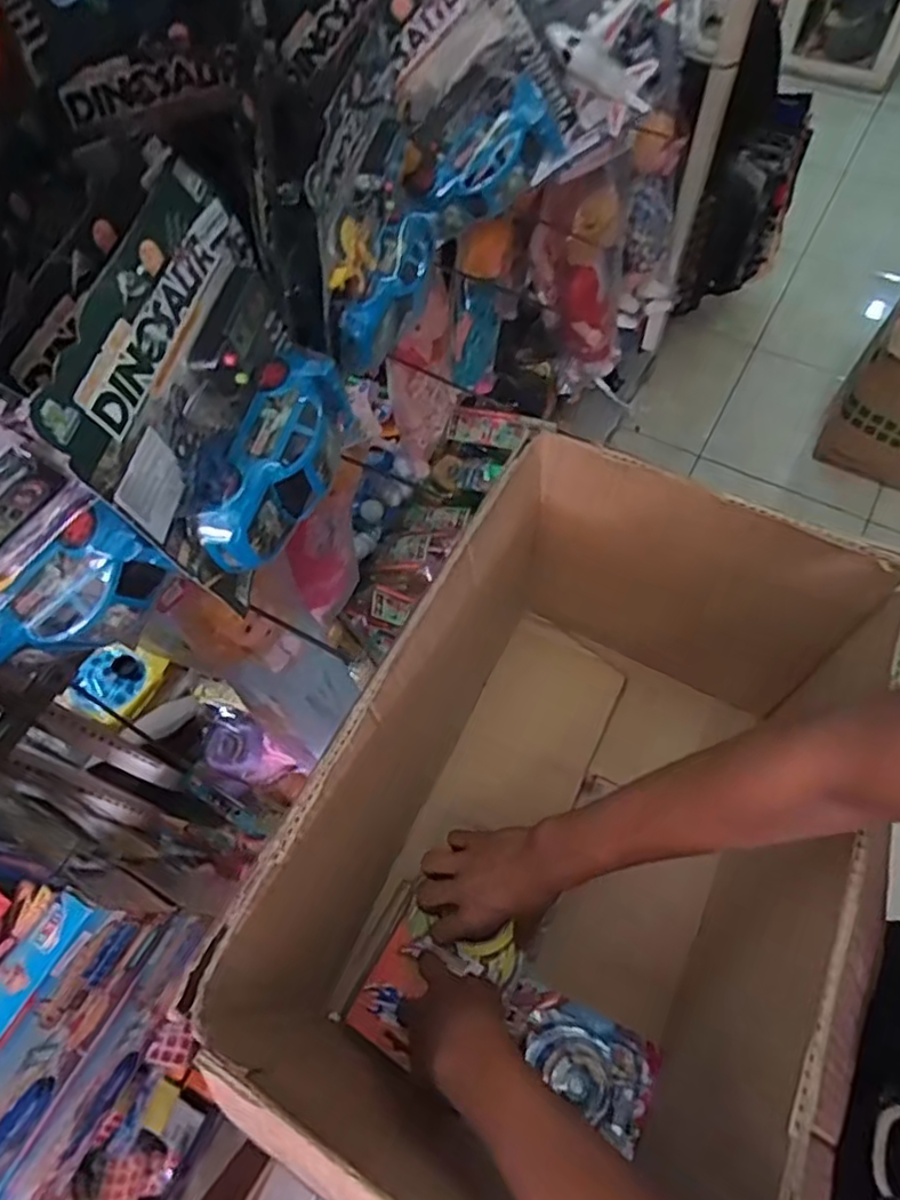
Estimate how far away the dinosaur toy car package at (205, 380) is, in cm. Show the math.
Edge pixels: (237, 216), (56, 451)
Real size ~ 18.2 cm
Apparent size = sqrt((237 - 56)**2 + (451 - 216)**2) = 297 px
Focal length ~ 710 px
Depth = focal length * real size / apparent size = 710 * 18.2 / 297 = 43.5 cm
